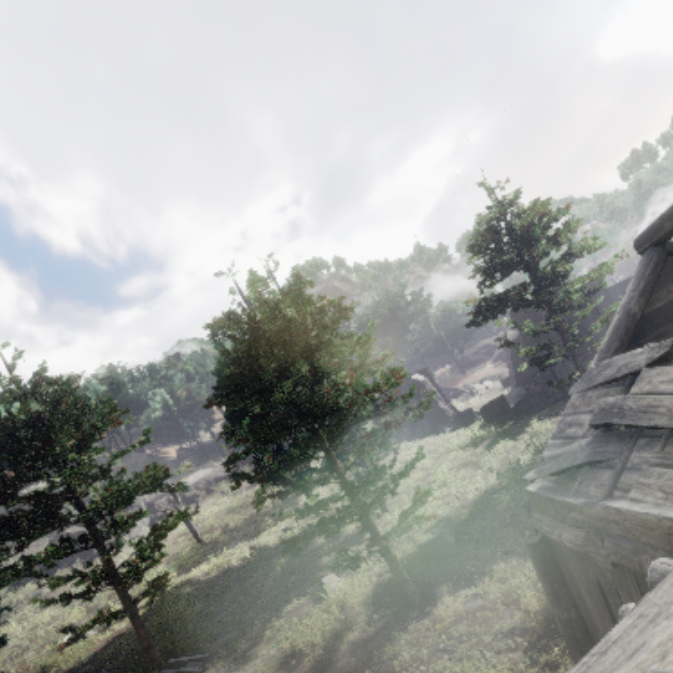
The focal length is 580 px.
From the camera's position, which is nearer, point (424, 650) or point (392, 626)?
point (424, 650)

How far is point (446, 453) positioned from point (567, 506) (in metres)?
23.2

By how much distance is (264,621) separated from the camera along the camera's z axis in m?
18.1

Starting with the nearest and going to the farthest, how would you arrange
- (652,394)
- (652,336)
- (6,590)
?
(652,394) < (652,336) < (6,590)

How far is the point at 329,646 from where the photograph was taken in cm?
1426

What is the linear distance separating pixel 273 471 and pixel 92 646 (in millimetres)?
15831

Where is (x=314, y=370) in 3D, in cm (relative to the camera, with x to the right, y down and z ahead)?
(-47, 89, 1390)

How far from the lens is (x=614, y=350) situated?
9.73 m

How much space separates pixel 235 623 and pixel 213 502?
96.3 feet

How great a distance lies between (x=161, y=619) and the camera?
22917 mm

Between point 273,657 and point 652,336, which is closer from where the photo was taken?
point 652,336

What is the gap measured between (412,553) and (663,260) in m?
12.6

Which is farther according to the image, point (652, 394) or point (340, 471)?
point (340, 471)

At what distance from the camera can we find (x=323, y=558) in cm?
2177

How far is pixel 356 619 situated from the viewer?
15.0m

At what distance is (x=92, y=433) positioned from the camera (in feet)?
61.5

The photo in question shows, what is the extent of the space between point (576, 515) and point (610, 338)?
3.88m

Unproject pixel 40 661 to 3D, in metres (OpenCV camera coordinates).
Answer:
(-12.72, 14.15, 24.79)

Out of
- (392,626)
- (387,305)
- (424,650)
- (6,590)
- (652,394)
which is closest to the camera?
(652,394)

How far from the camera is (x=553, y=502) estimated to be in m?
7.91

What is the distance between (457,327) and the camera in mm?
63613

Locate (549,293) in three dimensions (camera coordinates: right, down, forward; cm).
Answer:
(882, -168, 2341)

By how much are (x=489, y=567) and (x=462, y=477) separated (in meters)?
10.9
